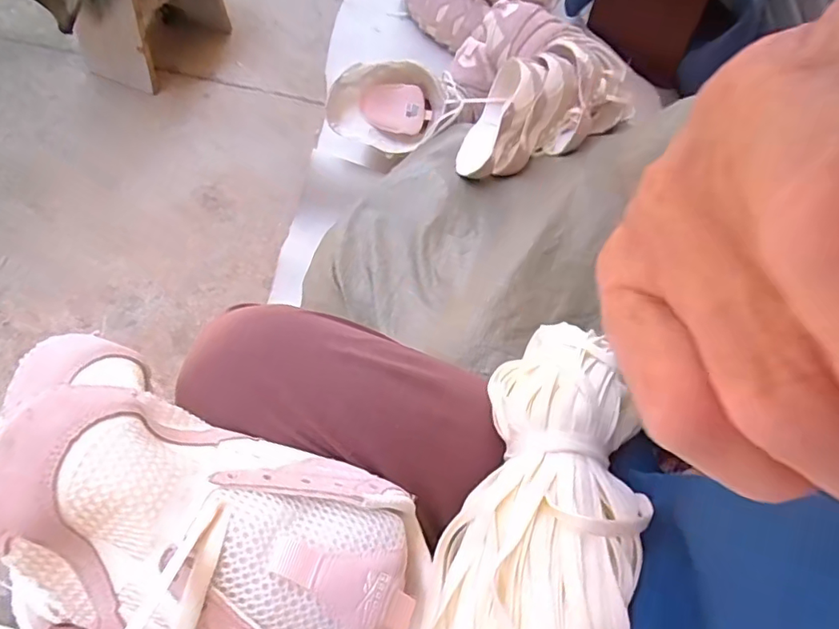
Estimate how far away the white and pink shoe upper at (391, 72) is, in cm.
93.7
